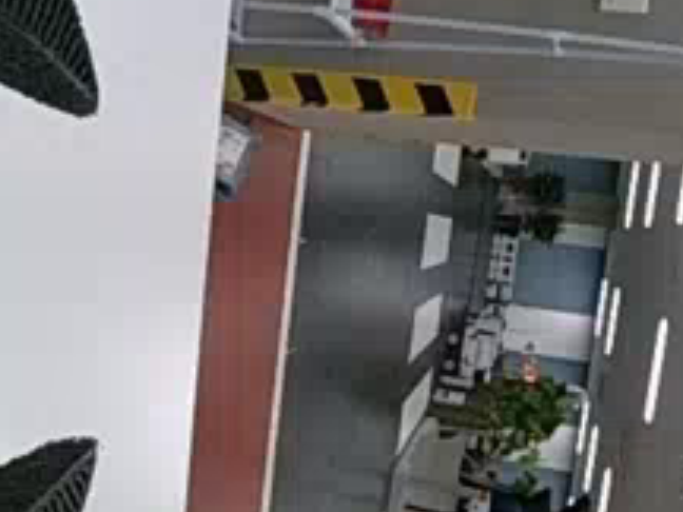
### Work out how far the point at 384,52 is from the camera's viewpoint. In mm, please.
I'd estimate 1962 mm.

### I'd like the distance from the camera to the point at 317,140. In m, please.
Looks like 3.295 m.

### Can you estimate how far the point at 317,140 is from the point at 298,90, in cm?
Around 121.8 cm, point to point.

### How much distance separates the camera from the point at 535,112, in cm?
187.6 cm from the camera.

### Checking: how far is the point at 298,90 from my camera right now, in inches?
It's roughly 81.8 in from the lens.

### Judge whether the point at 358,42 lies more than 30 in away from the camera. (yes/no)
yes

